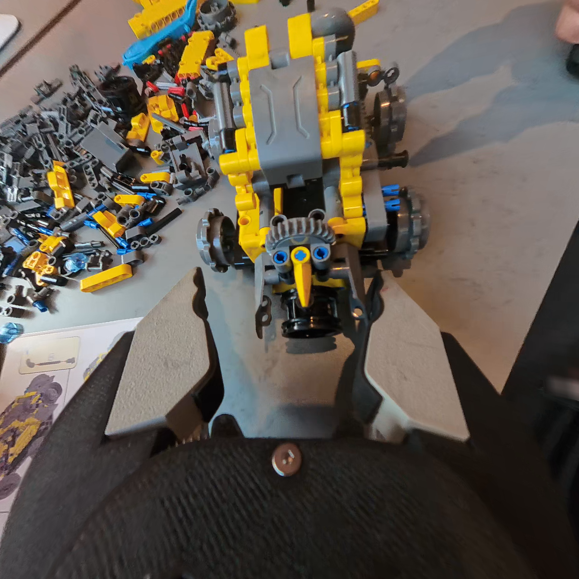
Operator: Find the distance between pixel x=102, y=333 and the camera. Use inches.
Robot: 6.7 inches
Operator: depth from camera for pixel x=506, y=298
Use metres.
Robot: 0.136 metres
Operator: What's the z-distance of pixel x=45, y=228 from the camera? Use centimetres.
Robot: 20.3 centimetres
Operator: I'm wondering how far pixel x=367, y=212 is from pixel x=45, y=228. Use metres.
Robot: 0.257 metres
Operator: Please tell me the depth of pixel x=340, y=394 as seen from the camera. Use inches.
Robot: 5.4 inches
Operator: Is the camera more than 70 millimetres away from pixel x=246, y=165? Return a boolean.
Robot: true
